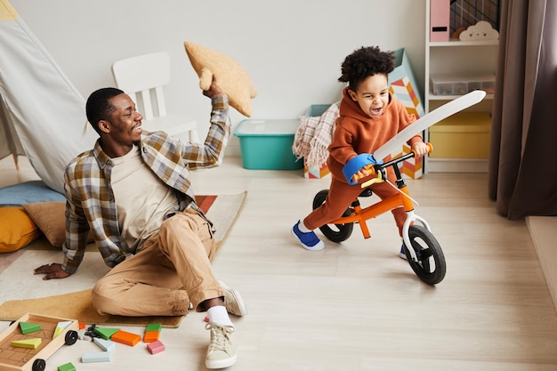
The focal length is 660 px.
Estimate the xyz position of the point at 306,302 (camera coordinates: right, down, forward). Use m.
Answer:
(0.09, 0.39, 2.21)

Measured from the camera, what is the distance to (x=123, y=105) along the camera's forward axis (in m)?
2.17

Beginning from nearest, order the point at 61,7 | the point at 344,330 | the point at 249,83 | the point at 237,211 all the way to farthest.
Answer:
the point at 344,330
the point at 249,83
the point at 237,211
the point at 61,7

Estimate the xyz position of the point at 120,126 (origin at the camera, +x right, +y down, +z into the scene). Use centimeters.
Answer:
(-52, -19, 217)

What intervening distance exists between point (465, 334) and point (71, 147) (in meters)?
1.97

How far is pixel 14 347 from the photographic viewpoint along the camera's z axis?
2033mm

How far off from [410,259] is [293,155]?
129 centimetres

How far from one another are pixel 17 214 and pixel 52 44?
1.38 meters

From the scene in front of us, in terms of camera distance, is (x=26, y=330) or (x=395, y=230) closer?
(x=26, y=330)

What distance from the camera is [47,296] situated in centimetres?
237

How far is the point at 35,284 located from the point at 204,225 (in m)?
0.72

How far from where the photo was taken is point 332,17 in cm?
339

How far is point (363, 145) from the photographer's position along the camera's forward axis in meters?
2.25

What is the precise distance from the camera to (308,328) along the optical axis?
2064 millimetres

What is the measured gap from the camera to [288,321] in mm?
2111

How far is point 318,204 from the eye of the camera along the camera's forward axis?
8.67ft

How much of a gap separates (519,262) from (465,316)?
16.7 inches

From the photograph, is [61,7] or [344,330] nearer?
[344,330]

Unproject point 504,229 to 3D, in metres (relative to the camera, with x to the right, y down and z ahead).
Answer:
(0.89, 0.17, 2.61)

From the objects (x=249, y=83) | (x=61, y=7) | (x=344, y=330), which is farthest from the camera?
(x=61, y=7)

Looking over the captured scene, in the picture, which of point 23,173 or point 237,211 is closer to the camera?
point 237,211

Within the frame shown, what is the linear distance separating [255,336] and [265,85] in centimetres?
186

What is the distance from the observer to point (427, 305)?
2131 millimetres
